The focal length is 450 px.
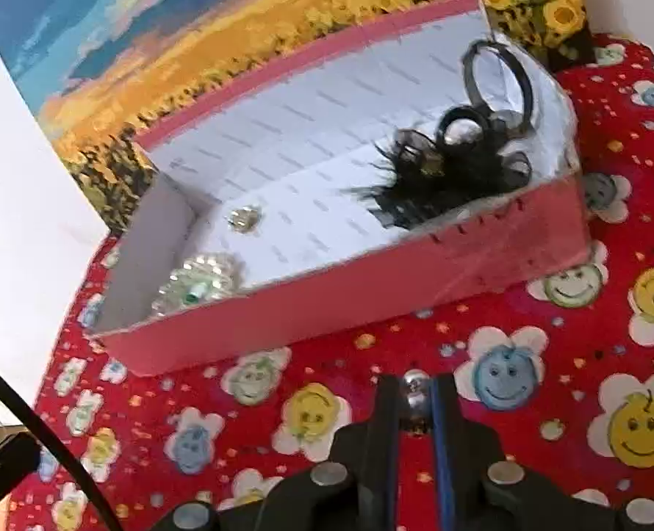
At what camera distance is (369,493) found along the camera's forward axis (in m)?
0.070

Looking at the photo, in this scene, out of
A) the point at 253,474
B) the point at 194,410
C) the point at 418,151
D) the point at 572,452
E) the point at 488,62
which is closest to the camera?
the point at 572,452

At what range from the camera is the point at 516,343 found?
0.168 meters

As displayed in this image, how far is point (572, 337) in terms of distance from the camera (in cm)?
15.6

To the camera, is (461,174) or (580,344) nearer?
(580,344)

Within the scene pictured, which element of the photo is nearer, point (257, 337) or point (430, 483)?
point (430, 483)

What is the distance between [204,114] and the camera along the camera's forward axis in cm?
30.8

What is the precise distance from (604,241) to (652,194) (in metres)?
0.041

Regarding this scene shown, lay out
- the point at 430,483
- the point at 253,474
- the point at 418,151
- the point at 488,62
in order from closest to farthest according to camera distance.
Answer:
the point at 430,483, the point at 253,474, the point at 418,151, the point at 488,62

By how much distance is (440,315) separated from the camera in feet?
0.640

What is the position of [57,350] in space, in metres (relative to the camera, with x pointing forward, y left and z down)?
(0.366, 0.259, 0.077)

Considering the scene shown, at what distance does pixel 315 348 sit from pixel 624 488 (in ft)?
0.496

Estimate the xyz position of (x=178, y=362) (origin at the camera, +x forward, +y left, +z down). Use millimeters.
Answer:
(249, 88, 55)

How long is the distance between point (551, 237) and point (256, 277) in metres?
0.173

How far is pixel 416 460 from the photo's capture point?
158 millimetres

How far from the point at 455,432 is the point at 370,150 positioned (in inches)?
10.05

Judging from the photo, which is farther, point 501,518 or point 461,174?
point 461,174

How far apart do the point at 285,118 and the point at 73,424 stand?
270 millimetres

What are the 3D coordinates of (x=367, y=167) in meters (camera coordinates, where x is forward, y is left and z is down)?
(0.297, -0.026, -0.065)

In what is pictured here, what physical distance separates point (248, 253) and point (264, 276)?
33mm

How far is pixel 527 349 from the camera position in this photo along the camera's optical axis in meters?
0.162

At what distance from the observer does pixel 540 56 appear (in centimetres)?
28.3

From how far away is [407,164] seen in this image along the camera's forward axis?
0.209 meters
